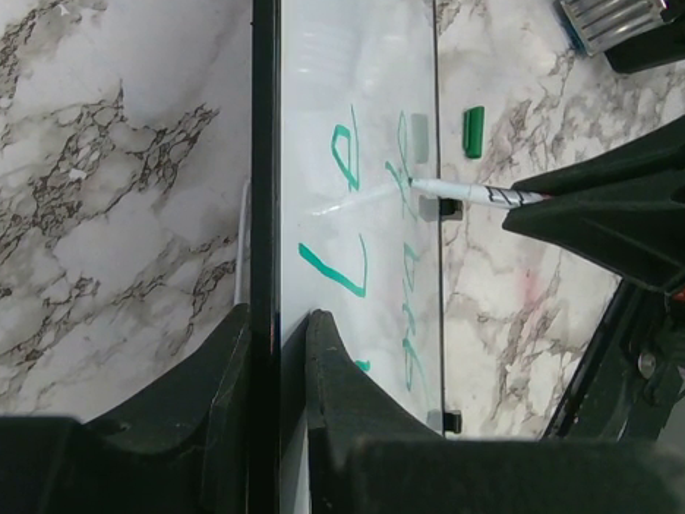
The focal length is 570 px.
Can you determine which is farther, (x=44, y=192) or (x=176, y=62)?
(x=176, y=62)

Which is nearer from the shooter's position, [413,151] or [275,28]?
[275,28]

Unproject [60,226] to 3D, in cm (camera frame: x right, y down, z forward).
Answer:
(-14.2, -1.6, 27.9)

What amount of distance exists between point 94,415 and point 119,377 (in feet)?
0.073

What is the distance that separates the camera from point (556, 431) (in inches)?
20.17

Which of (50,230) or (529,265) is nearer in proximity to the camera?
(50,230)

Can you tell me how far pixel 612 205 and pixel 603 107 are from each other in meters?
0.387

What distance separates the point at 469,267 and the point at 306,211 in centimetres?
32.8

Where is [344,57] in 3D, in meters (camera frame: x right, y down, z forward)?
(0.001, -0.066, 0.190)

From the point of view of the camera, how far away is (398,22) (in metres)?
0.296

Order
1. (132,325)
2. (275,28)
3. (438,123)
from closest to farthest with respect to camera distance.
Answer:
(275,28), (132,325), (438,123)

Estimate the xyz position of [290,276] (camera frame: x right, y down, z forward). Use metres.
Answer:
(-0.012, 0.004, 0.134)

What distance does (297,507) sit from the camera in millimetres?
127

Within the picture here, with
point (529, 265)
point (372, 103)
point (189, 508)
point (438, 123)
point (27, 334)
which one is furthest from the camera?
point (529, 265)

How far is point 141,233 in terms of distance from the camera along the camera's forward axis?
0.996 feet

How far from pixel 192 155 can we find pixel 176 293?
79 mm

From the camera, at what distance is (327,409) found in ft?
0.274

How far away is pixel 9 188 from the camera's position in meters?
0.266

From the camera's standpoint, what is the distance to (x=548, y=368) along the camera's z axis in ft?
1.675

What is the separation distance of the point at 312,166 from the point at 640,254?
0.641 ft

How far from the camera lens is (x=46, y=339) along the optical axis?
0.272 meters

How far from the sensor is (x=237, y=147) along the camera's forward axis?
1.122 ft

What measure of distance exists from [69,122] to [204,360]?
9.16 inches
